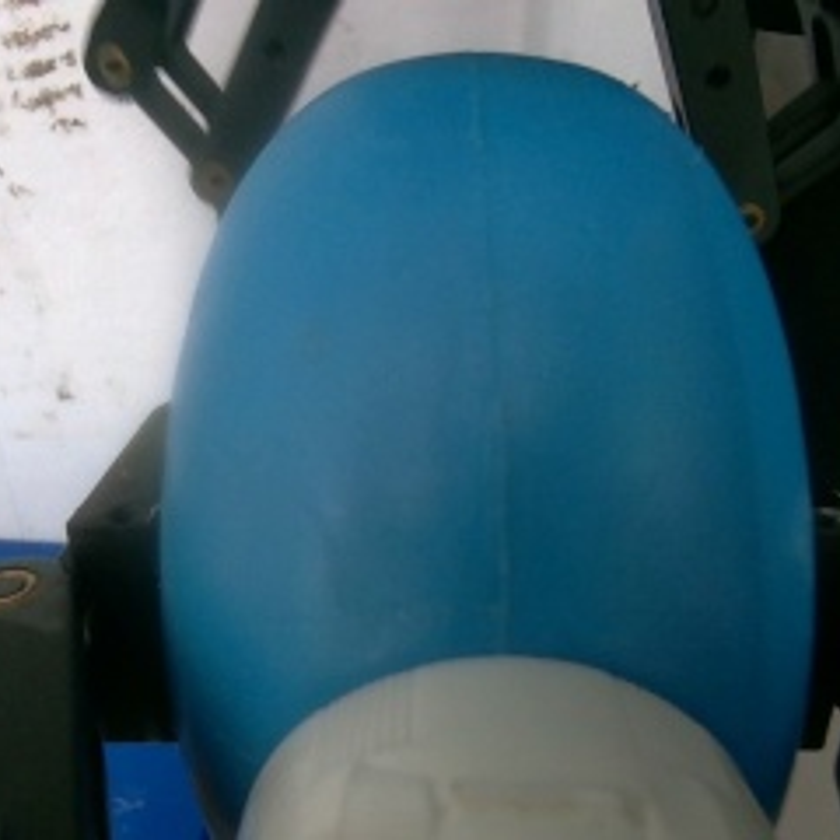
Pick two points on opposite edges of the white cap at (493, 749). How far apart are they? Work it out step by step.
Real size ≈ 3.4 cm
Edge pixels: (278, 749), (722, 749)
Size in the image = 722 − 278 = 444 px
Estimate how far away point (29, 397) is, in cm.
35.0
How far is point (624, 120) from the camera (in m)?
0.07
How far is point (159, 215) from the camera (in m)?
0.31
